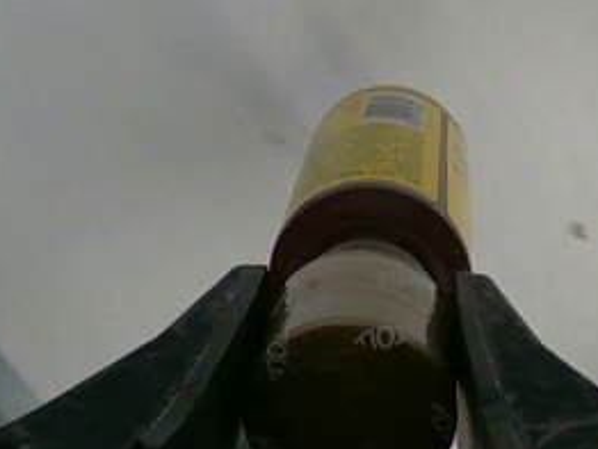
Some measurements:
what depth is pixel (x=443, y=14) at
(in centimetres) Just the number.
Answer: 32.0
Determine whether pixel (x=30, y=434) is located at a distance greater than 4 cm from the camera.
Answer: Yep
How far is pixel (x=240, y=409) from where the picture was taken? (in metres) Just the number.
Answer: 0.121
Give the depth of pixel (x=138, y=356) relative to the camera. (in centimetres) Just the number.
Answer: 10.7
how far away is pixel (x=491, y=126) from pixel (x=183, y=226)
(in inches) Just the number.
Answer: 4.8
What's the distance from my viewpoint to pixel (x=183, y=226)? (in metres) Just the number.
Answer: 0.343
